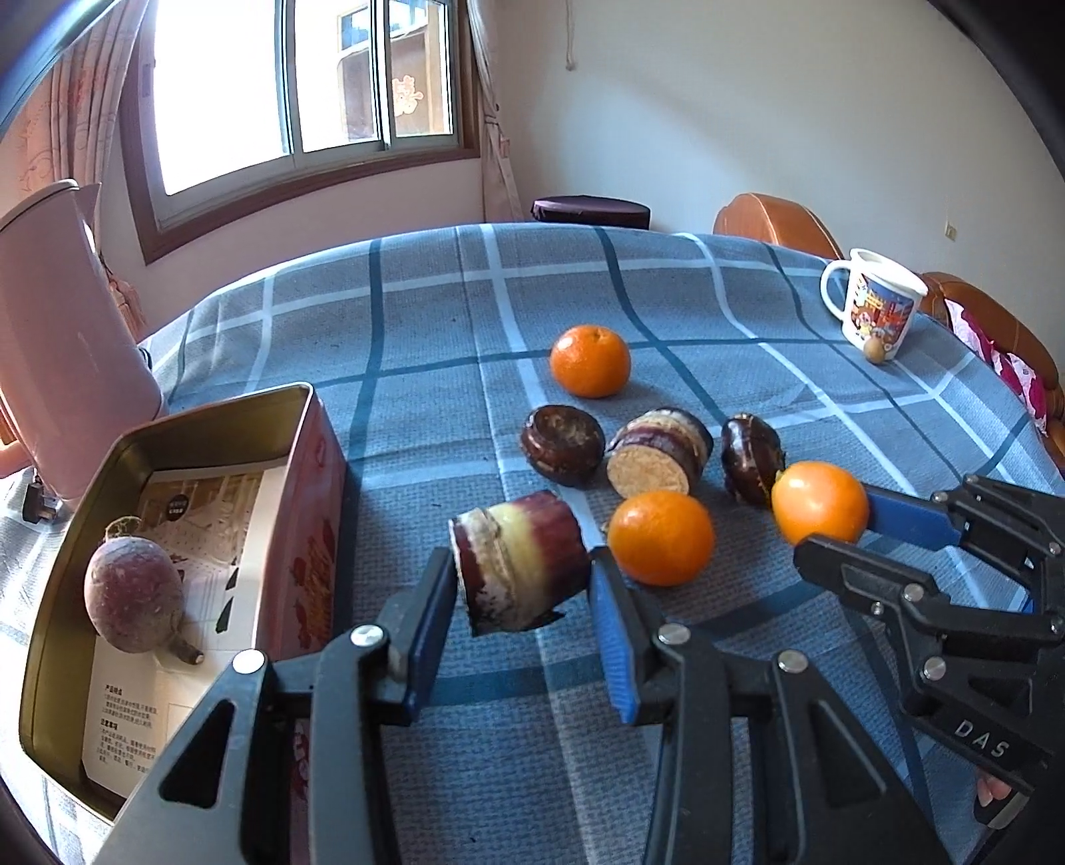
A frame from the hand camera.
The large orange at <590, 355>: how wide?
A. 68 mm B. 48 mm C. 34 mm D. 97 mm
B. 48 mm
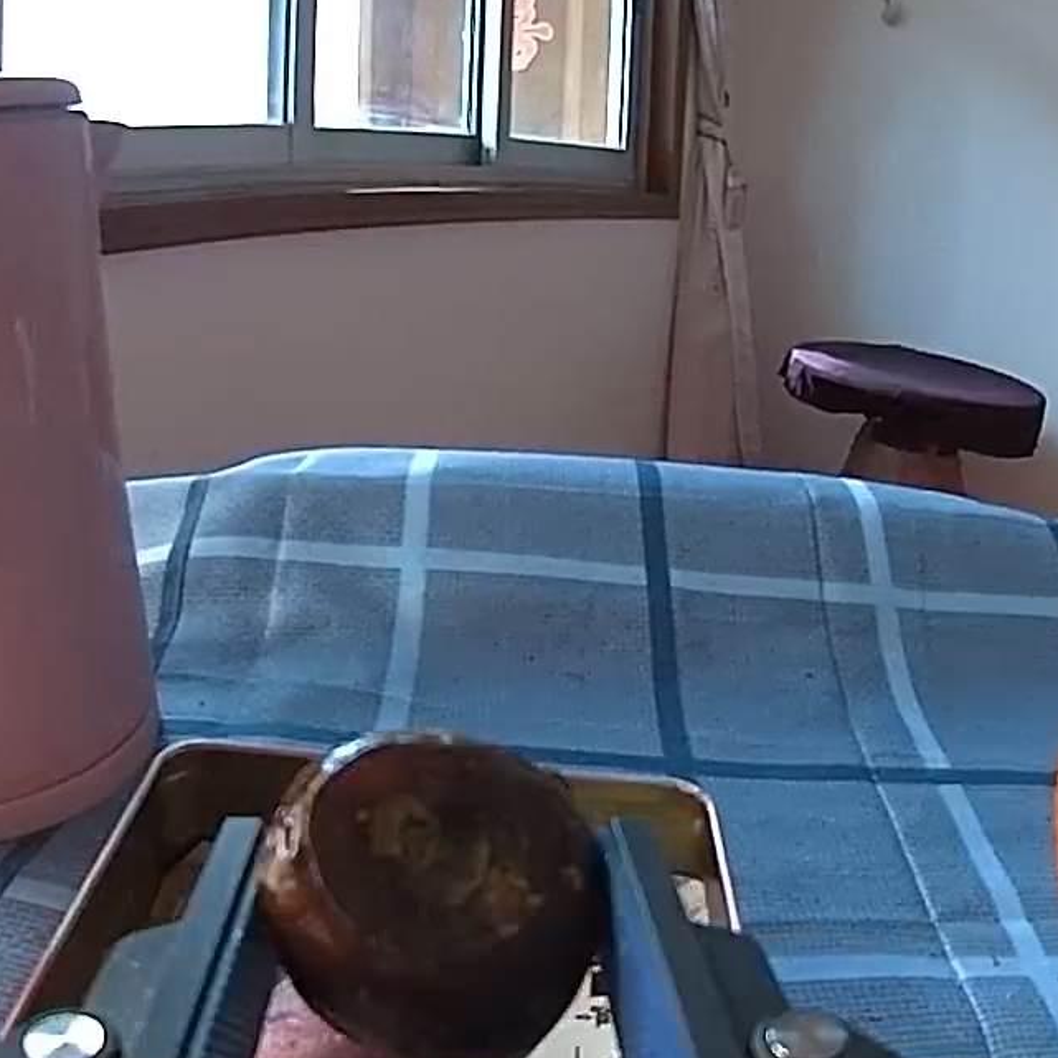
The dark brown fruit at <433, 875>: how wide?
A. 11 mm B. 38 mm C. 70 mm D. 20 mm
B. 38 mm
